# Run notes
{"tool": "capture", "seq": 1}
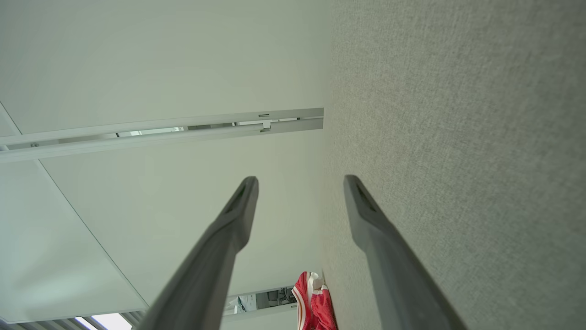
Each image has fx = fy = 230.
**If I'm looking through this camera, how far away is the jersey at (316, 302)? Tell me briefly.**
Roughly 543 mm from the viewpoint.

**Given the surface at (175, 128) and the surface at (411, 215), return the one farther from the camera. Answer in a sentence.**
The surface at (175, 128), it's more distant.

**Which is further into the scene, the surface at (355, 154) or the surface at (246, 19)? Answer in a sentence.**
The more distant is the surface at (246, 19).

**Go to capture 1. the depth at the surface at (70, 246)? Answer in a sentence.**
I'd estimate 863 mm.

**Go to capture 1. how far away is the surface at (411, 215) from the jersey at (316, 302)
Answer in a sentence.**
They're about 468 mm apart.

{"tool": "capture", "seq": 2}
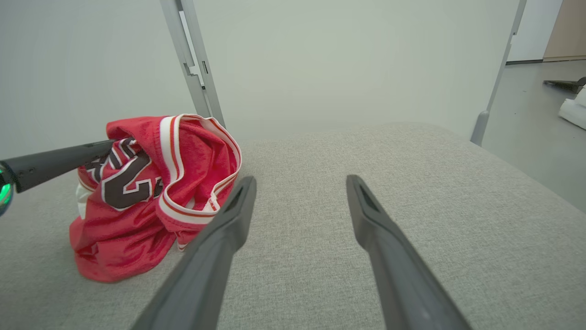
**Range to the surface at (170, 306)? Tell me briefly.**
Around 54 mm.

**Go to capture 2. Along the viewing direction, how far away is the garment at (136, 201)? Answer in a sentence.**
The garment at (136, 201) sits about 221 mm away.

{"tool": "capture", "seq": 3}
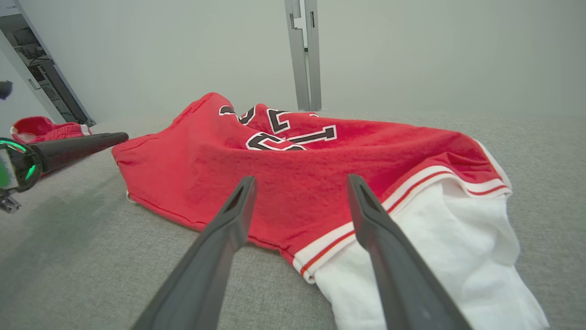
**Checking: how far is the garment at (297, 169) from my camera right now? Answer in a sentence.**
It's 170 mm away.

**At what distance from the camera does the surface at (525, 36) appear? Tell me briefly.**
480 mm or so.

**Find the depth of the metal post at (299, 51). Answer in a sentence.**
It's roughly 626 mm from the lens.

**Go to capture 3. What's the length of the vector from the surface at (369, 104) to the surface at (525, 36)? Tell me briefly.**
Just about 371 mm.

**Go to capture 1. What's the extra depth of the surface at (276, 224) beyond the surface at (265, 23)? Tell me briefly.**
By about 389 mm.

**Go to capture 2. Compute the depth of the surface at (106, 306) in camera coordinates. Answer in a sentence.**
The camera is 194 mm from the surface at (106, 306).

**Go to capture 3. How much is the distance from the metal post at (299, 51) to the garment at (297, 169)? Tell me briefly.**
Somewhere around 557 mm.

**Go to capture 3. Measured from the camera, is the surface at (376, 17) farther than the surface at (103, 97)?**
nope

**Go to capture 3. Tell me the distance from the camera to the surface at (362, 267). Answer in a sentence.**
It's about 132 mm away.

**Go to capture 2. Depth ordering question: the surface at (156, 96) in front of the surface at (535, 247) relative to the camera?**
nope

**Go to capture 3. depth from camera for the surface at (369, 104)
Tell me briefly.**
Around 663 mm.

